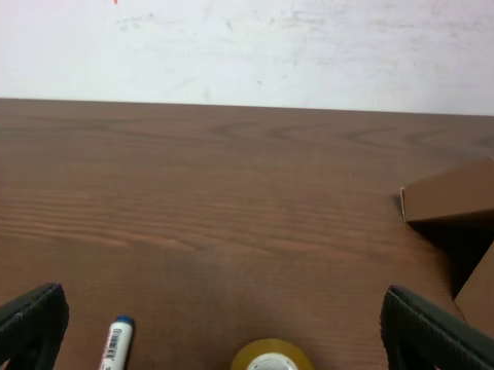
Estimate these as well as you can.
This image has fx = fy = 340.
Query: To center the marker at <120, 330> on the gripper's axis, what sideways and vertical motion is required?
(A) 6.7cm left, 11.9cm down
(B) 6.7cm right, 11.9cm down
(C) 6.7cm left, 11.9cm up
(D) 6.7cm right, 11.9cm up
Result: (A)
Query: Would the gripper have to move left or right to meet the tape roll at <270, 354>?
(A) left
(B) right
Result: (B)
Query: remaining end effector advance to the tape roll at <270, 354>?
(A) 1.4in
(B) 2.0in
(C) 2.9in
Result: (C)
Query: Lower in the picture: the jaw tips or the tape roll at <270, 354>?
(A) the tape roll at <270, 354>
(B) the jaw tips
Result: (A)
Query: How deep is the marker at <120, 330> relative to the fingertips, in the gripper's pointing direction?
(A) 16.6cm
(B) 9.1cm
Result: (B)
